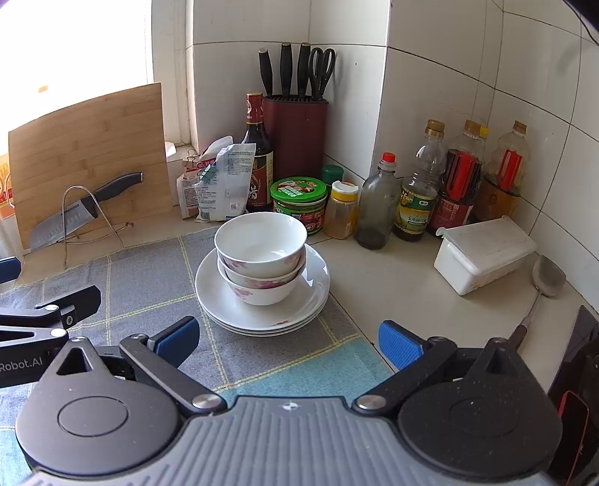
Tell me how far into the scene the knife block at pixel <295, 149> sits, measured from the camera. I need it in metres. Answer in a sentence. Looking through the camera, the knife block at pixel <295, 149> is about 0.528 m away.
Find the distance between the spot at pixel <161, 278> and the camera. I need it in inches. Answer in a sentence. The depth of the spot at pixel <161, 278> is 16.5 in.
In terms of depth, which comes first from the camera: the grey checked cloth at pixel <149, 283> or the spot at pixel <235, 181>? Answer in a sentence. In the depth comparison of the grey checked cloth at pixel <149, 283> and the spot at pixel <235, 181>, the closer one is the grey checked cloth at pixel <149, 283>.
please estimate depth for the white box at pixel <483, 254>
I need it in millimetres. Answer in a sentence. The estimated depth of the white box at pixel <483, 254> from the camera is 382 mm.
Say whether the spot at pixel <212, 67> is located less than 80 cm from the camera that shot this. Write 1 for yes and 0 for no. 1
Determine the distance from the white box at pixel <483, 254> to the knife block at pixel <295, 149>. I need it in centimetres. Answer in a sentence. The real-world distance between the white box at pixel <483, 254> and the knife block at pixel <295, 149> is approximately 40.2 cm.
